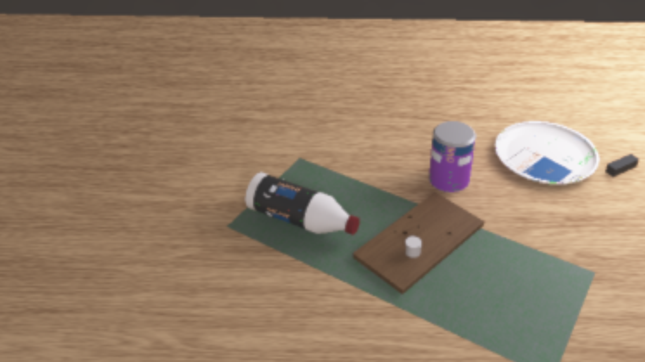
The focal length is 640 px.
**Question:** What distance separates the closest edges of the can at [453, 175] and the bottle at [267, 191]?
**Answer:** 17.8 centimeters

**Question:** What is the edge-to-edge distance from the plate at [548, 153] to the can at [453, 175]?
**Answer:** 7.1 centimeters

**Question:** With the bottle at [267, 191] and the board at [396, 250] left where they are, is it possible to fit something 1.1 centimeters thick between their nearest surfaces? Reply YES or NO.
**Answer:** YES

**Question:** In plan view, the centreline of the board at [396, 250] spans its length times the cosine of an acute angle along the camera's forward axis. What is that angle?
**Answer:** 48 deg

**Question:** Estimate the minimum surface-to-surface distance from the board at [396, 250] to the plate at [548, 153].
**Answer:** 14.0 centimeters

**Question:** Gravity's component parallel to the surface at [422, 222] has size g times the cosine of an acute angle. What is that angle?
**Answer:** 90 deg

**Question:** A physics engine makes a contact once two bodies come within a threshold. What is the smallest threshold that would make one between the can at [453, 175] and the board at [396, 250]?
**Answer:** 1.5 centimeters

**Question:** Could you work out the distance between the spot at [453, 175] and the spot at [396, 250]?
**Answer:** 18.4 centimeters

